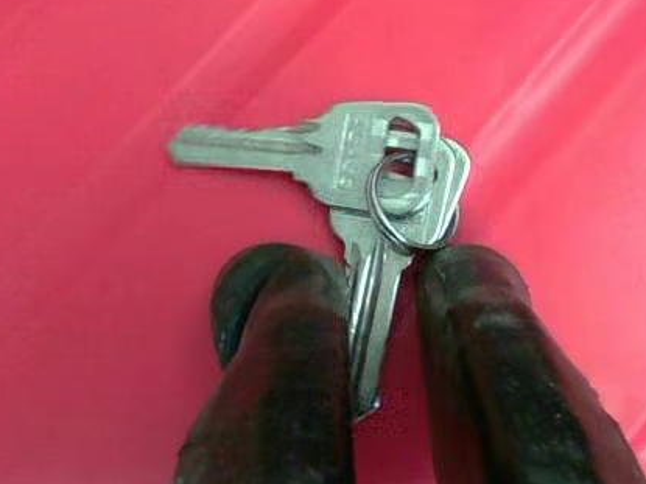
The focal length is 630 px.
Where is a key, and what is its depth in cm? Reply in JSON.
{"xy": [332, 150], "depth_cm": 10.7}
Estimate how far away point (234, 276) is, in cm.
9.6
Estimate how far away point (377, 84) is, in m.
0.113
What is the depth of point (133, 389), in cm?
10.4
